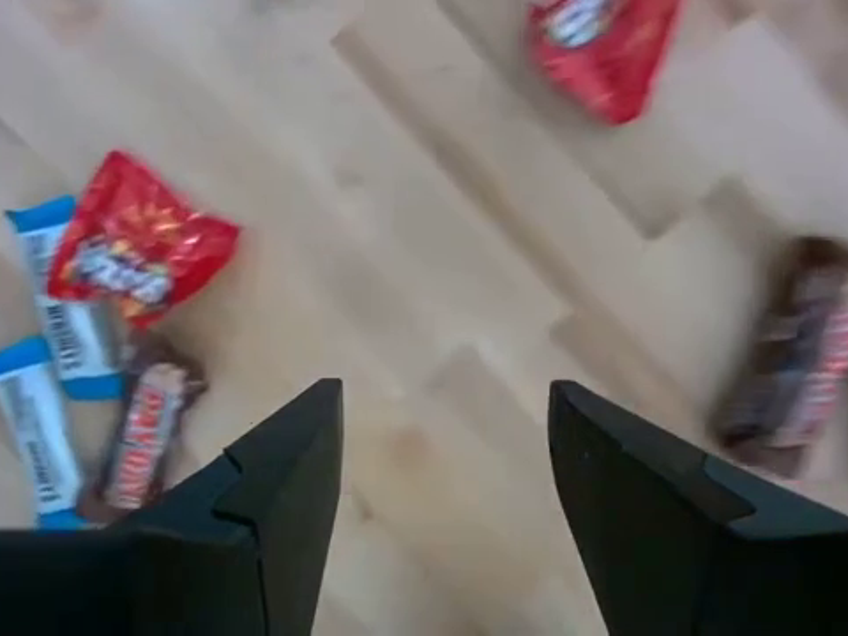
Prompt: Which way do we move the red packet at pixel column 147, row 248 to line it up with the gripper, right or left in the photo?
Response: right

Prompt: Which direction, right or left, would a robot push the red packet to get it to the dark brown candy bar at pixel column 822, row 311?
Response: right

Prompt: Is a 27 centimeters forward movement of the gripper going to overshoot the dark brown candy bar with the fingertips? Return a boolean.
Response: true

